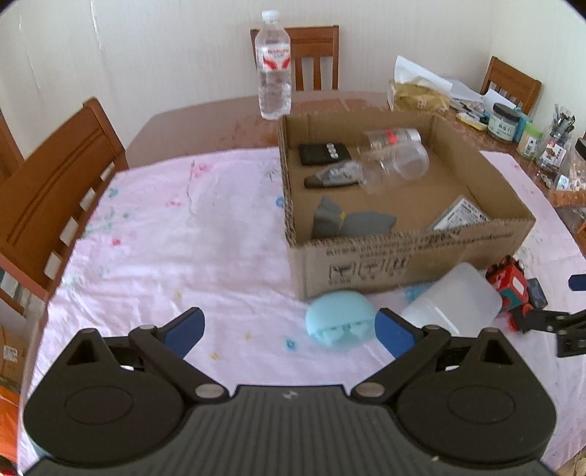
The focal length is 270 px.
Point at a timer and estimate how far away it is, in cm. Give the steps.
Position in the image: (324, 153)
Opposite edges: (298, 155), (349, 154)
Span in the image = √((349 − 298)² + (155 − 154)²) = 51 px
Physical span ≈ 7.0 cm
Depth = focal length × physical span / span in the image = 270 × 7.0 / 51 = 37.1 cm
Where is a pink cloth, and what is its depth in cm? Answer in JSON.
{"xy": [164, 234], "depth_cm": 29.7}
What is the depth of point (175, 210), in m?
0.324
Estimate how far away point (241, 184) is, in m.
0.350
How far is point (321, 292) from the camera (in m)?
0.228
